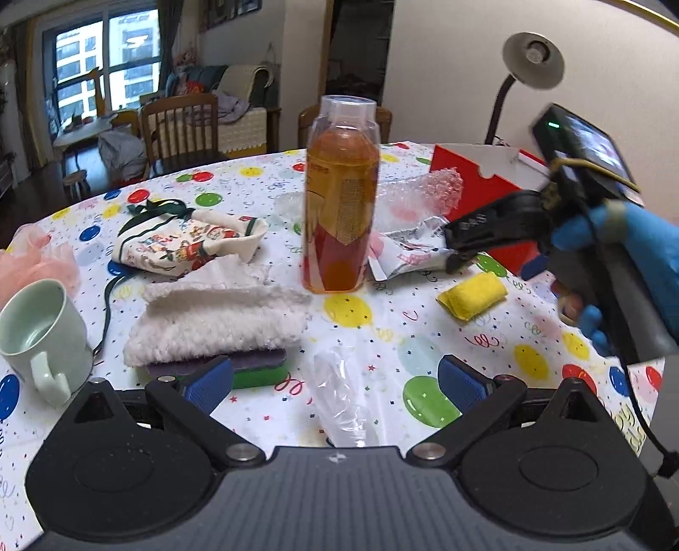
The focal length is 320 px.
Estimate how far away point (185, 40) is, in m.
3.017
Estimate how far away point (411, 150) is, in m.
0.739
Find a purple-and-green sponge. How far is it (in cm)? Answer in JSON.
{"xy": [254, 369], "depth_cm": 21.6}
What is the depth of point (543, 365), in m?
0.262
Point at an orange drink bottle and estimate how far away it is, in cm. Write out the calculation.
Location: (340, 203)
Edge pixels: (304, 193), (376, 197)
Span in the image = √((376 − 304)² + (197 − 193)²) = 72 px
True span ≈ 6.2 cm
Distance from the camera = focal length × true span / span in the image = 320 × 6.2 / 72 = 27.6 cm
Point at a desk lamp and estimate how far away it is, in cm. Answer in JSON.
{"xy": [533, 63], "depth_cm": 45.9}
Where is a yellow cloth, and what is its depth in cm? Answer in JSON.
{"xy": [472, 293], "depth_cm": 30.8}
